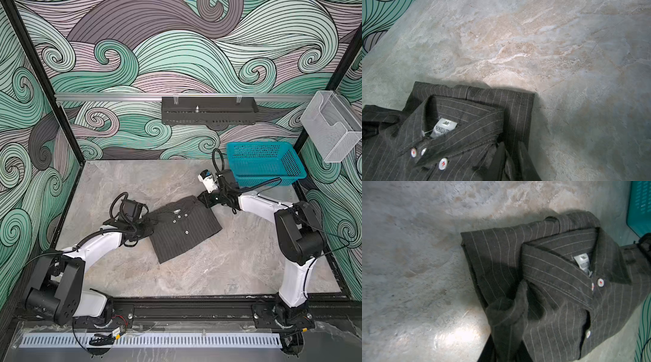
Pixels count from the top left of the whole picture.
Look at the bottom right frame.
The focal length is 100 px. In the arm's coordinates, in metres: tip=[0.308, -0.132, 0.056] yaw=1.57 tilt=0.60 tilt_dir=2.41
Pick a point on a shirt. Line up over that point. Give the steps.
Shirt: pixel (557, 290)
Spot straight below the gripper: (488, 312)
Offset right in the picture ≈ 0.066 m
Offset up in the picture ≈ 0.032 m
Picture right, in the arm's axes = (cos(yaw), sin(yaw)) = (cos(1.57), sin(1.57)) = (0.001, 1.000)
Picture up, in the arm's axes = (-sin(yaw), cos(yaw)) = (-1.000, 0.001)
Move = offset right × picture right + offset up × picture up = 0.066 × (0.001, 1.000) + 0.032 × (-1.000, 0.001) = (-0.032, 0.066) m
New position = tip + move = (0.308, -0.132) + (-0.032, 0.066) = (0.276, -0.066) m
Distance to move = √((-0.032)² + 0.066²) = 0.073 m
Already lined up (within 0.02 m)? 0.073 ≥ 0.02, so no
